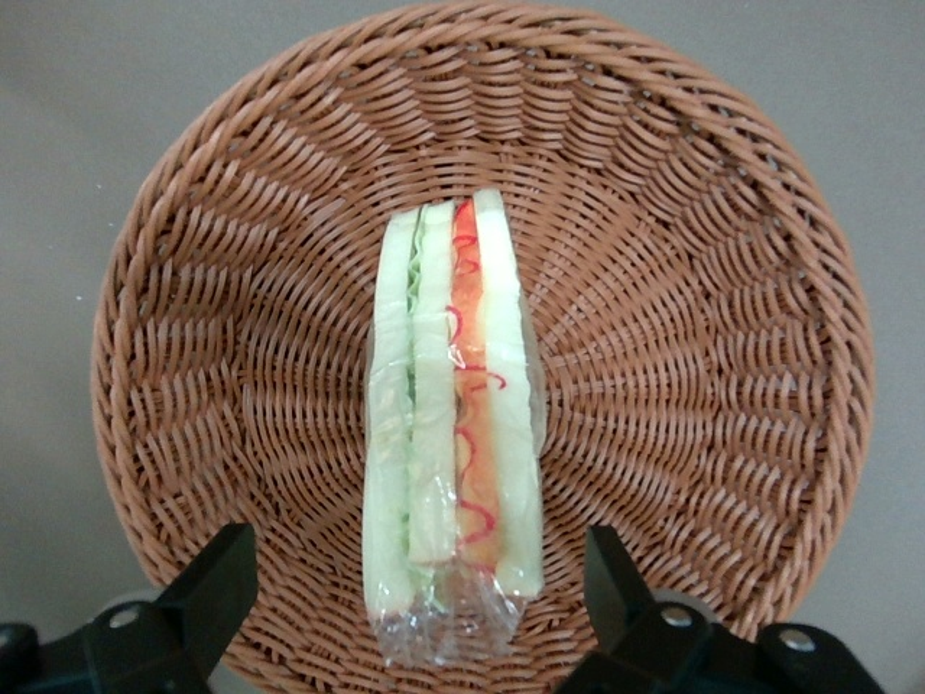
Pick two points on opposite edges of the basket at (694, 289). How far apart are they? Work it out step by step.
Physical span ≈ 28.8 cm
Edges: (93, 346), (872, 346)
Span in the image = 872 - 93 = 779 px
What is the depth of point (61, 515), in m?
0.284
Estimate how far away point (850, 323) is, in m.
0.198
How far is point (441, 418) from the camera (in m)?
0.160
